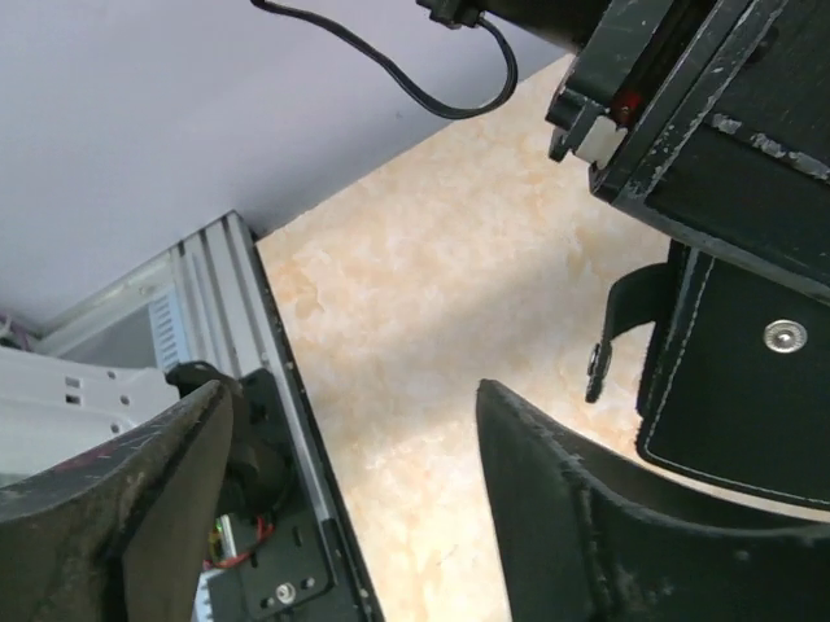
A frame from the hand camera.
Q1. Taking x to grow rightward, would the offset dx = x_object - x_centre for the card holder at [778, 389] be negative or positive?
A1. positive

Q2. From the camera's view, is it false that the metal rail at [272, 350] is to the left of the gripper?
A2. no

Q3. With x growing to the right, is centre_x minus the card holder at [778, 389]'s x greater than zero?
A3. no

